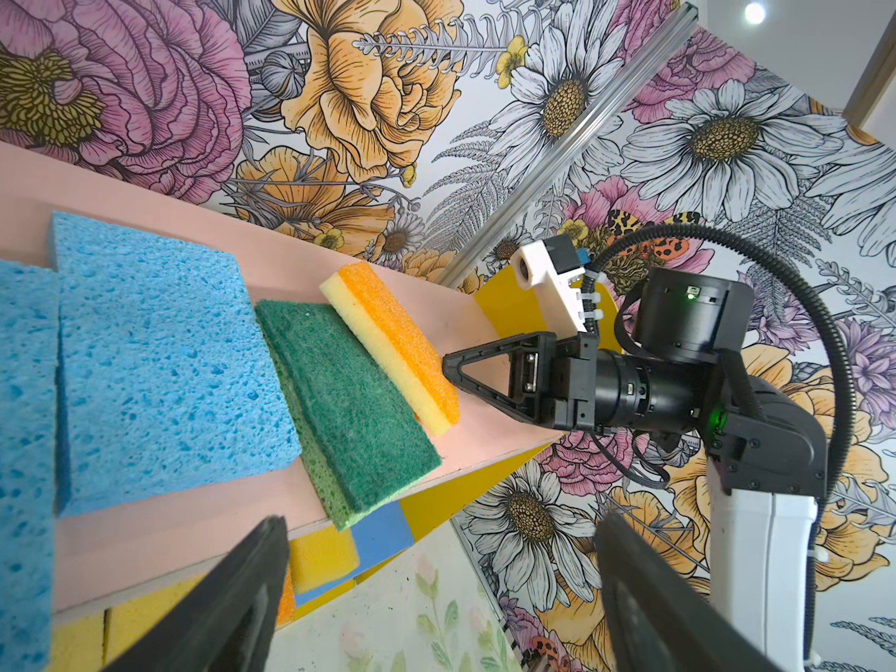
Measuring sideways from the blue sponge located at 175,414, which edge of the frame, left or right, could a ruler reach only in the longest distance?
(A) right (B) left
A
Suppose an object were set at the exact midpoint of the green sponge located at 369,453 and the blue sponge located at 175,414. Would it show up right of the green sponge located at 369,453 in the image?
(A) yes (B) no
B
